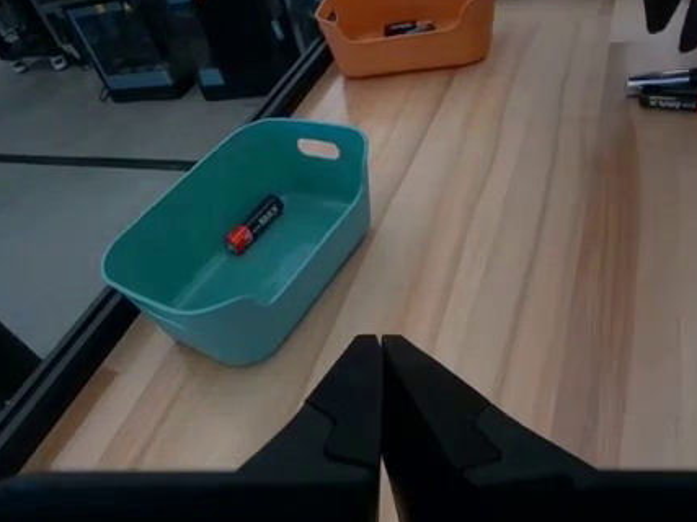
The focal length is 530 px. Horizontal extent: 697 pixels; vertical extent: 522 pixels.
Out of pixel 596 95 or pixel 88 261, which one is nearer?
pixel 596 95

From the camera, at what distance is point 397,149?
393 millimetres

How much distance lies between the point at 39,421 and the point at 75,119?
113.98 inches

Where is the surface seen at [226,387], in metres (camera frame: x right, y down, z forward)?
(-0.065, 0.067, 0.276)

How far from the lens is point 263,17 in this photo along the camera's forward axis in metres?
2.238

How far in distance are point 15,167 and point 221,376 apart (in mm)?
2763

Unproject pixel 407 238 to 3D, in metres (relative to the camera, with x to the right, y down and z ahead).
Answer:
(0.035, -0.013, 0.324)

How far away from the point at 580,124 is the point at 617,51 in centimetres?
10.4

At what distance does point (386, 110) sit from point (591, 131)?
15.8 centimetres

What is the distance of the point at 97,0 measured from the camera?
8.051 feet

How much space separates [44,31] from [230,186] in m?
3.748

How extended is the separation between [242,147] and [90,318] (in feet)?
0.467

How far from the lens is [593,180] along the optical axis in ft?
1.060

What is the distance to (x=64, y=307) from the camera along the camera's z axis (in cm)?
164.6

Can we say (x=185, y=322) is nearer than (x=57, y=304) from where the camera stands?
Yes

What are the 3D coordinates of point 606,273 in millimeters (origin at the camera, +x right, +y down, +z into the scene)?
(131, 6, 273)

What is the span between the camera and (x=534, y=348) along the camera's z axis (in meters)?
0.252

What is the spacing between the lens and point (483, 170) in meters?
0.354

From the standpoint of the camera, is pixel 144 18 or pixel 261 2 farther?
pixel 144 18

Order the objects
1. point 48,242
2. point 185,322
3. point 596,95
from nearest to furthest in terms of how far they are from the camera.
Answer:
1. point 185,322
2. point 596,95
3. point 48,242

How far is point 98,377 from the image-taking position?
0.300 meters

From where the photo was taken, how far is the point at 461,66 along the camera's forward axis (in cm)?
45.8

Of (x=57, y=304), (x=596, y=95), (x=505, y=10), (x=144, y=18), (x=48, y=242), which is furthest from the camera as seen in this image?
(x=144, y=18)
